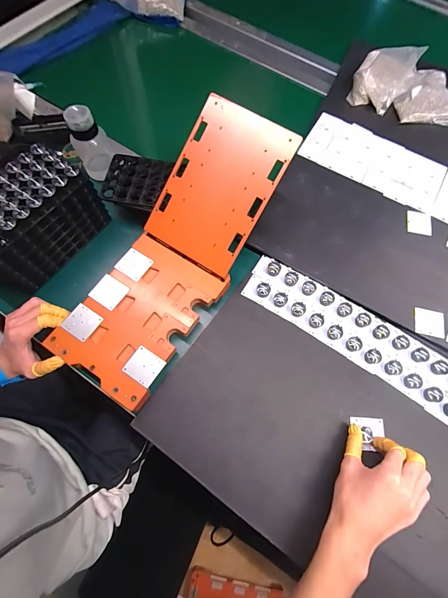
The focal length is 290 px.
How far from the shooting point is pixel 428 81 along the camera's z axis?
26.15 inches

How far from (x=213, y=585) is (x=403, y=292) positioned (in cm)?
88.0

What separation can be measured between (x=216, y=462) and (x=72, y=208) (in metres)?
0.445

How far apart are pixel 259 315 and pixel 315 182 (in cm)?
29.8

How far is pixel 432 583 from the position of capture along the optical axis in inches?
13.38

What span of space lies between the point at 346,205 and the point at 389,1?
0.872 meters

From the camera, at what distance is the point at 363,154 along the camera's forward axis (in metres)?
0.588

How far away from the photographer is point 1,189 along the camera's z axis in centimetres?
42.9

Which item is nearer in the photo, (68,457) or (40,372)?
(40,372)

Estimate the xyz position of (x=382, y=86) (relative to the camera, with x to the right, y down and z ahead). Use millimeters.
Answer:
(352, -469, 638)

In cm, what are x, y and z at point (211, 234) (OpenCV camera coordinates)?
(-1.9, -10.0, 45.5)

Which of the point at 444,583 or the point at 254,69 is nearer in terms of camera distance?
the point at 444,583

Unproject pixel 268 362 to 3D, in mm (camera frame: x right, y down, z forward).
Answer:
(72, 100, 448)

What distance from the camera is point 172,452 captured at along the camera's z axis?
1.310 feet

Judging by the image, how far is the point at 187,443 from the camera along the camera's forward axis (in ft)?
1.331

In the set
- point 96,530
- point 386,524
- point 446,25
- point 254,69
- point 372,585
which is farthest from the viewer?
point 446,25

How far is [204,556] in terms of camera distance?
0.763m

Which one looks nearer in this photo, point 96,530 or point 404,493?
point 404,493

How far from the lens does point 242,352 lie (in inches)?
17.95

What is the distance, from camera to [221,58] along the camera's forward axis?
78.8cm

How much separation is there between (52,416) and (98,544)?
0.242 metres

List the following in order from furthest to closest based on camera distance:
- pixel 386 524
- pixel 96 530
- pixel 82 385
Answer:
pixel 82 385 → pixel 96 530 → pixel 386 524

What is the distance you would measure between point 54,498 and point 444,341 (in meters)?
0.603
